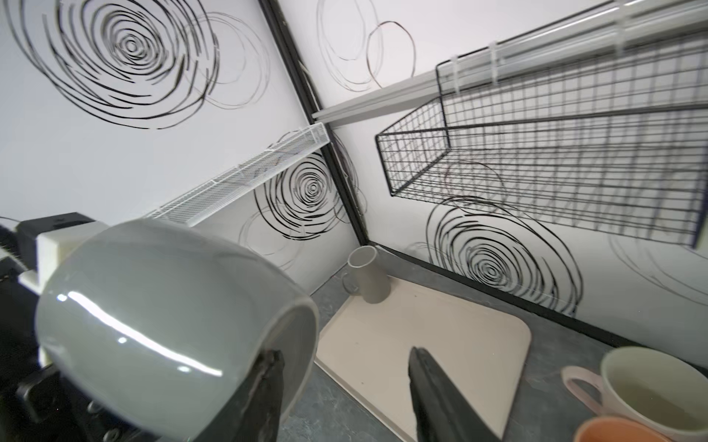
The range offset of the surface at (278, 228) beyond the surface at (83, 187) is 24.1 centimetres.
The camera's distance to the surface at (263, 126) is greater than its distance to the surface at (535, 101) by 35.3 centimetres.
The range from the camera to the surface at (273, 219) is 72.0 centimetres.
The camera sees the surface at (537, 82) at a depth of 29.7 centimetres.
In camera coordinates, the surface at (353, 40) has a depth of 51.4 centimetres.
